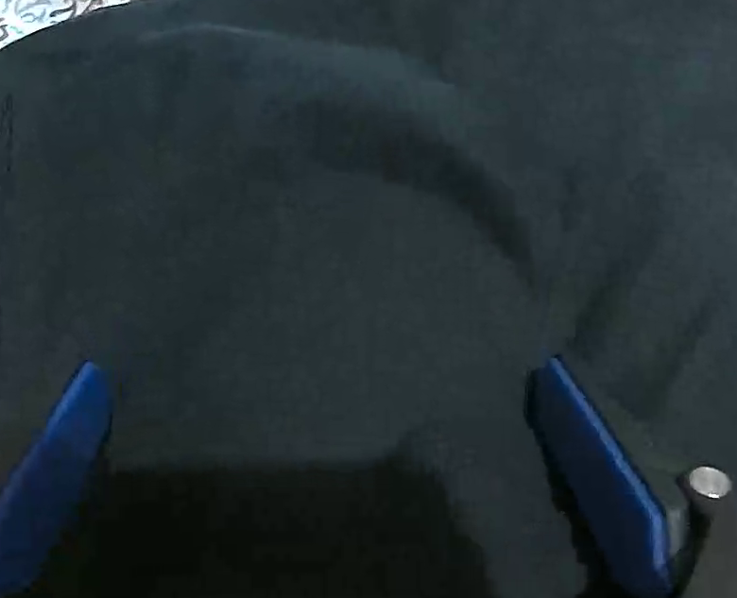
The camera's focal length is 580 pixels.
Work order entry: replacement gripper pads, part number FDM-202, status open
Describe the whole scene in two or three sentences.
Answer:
Dark fabric with soft folds fills nearly all of the view, with a bit of white patterned surface showing in the top left corner. Two blue gripper fingers reach in from the lower left and lower right, with nothing held between them. A dark shadow lies along the bottom, and a small round silver-coloured end of a dark rod shows at the lower right.
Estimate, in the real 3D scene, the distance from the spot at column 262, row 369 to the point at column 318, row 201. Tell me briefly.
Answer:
I'd say 4.1 centimetres.
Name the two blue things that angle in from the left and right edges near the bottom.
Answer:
Gripper fingers
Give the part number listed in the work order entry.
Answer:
FDM-202
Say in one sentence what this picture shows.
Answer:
A pair of blue gripper fingers is held open over a dark, slightly wrinkled cloth.
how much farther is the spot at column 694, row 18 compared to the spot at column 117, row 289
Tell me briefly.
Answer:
My estimate is 4.5 centimetres.
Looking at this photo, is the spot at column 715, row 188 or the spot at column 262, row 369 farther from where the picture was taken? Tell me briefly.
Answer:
the spot at column 715, row 188
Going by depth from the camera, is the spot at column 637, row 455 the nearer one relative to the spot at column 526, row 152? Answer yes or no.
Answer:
Yes
